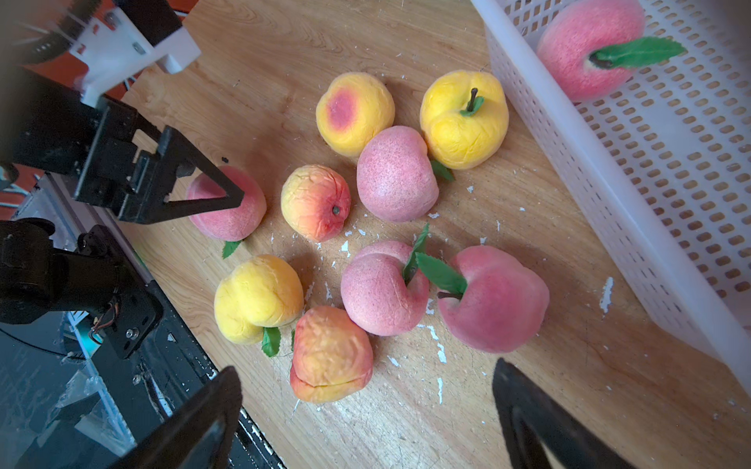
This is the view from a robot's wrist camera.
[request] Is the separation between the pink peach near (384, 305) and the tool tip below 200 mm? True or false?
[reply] true
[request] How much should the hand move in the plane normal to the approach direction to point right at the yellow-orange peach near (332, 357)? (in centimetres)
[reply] 2.8 to the left, 8.6 down
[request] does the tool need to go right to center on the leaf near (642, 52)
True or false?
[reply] true
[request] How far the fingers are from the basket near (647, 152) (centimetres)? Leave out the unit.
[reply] 30.3
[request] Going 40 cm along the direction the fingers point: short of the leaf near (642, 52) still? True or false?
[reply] false
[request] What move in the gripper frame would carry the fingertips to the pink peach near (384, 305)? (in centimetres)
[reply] 1.1 to the right, 4.6 down, 8.8 forward
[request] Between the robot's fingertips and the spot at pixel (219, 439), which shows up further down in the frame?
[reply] the spot at pixel (219, 439)
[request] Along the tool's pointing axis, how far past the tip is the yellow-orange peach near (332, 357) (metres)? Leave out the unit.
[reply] 0.078
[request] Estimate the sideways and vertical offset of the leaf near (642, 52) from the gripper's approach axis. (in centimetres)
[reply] 19.6 to the right, 10.9 up
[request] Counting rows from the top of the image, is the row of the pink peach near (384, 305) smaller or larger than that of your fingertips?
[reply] smaller
